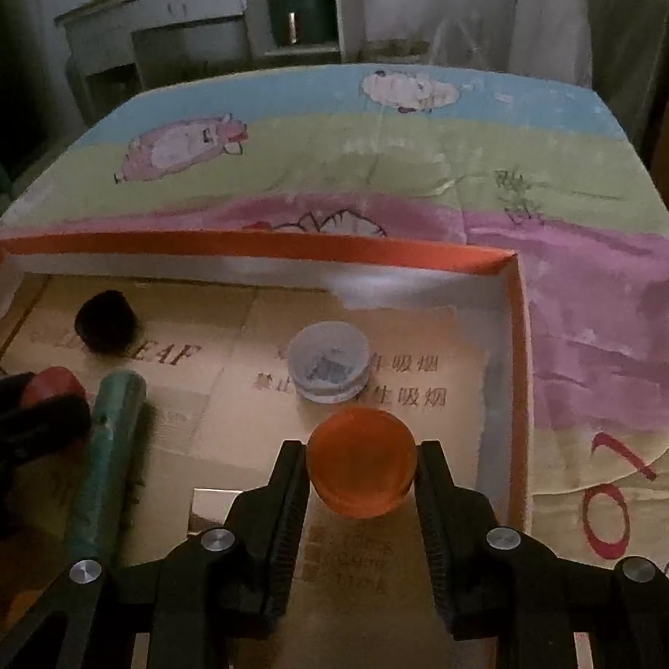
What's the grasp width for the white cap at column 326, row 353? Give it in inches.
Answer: Around 1.2 in, I'd say.
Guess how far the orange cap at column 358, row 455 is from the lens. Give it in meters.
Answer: I'd say 0.119 m.
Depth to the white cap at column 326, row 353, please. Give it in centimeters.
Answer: Close to 16.4 cm.
